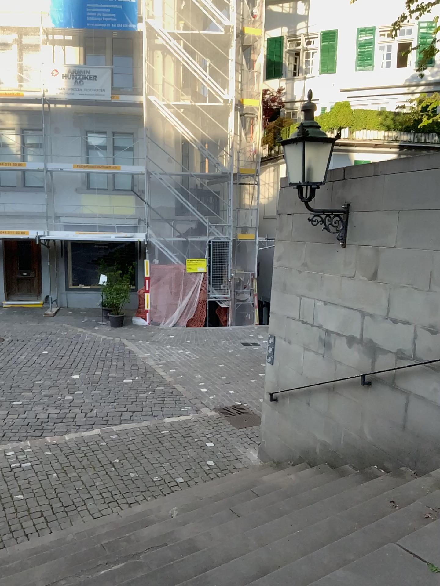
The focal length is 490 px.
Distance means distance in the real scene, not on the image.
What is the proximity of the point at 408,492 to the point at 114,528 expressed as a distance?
7.59 ft

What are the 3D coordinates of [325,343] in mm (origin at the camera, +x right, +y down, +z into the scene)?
(1076, 575, 4961)

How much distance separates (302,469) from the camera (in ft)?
15.3

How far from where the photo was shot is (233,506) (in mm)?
3840

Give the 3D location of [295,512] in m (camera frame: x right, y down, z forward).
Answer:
(0.51, 1.50, 3.25)

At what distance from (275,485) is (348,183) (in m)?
2.79

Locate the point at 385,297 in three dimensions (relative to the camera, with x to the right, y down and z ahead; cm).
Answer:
(140, 9, 414)

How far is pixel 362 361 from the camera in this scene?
173 inches

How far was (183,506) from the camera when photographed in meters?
4.25

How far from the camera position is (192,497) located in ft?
14.9

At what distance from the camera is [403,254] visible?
3.93 m

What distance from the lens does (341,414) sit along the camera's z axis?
465 cm

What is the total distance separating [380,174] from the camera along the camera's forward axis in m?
4.15

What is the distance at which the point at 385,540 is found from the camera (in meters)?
2.39

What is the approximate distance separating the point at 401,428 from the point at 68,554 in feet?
8.90
